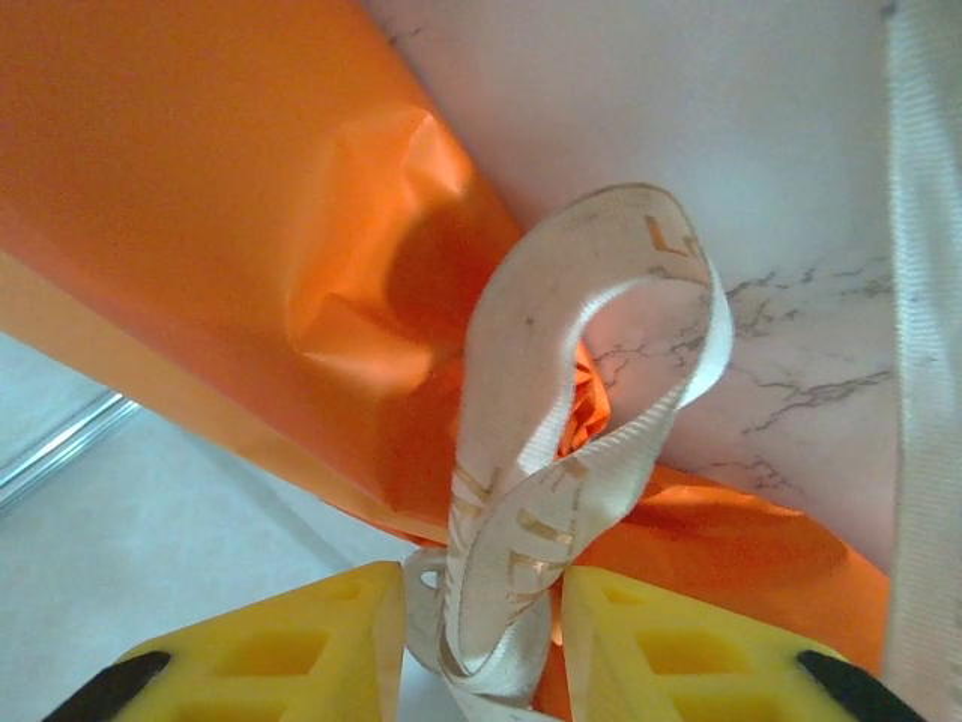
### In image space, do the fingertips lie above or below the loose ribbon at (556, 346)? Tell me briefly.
The fingertips appear below the loose ribbon at (556, 346) in the picture.

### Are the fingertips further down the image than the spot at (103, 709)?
No.

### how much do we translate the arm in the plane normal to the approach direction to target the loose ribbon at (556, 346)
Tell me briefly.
Move the gripper 1.0 cm right and 3.8 cm up.

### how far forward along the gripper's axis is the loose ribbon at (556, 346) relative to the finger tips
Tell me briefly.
I'd say 1.0 cm.

